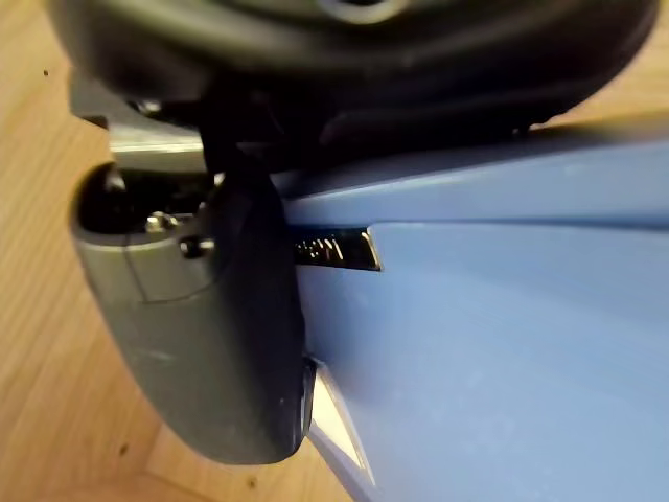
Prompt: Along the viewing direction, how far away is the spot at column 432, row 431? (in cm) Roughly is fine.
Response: 9 centimetres

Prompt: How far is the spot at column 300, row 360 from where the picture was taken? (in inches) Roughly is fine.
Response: 3 inches

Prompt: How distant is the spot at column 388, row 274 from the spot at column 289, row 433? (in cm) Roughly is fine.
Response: 5 centimetres

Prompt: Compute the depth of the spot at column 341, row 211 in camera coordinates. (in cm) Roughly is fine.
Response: 6 centimetres

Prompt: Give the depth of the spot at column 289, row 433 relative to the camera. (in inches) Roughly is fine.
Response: 3 inches

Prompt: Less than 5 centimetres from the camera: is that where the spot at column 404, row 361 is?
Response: nope

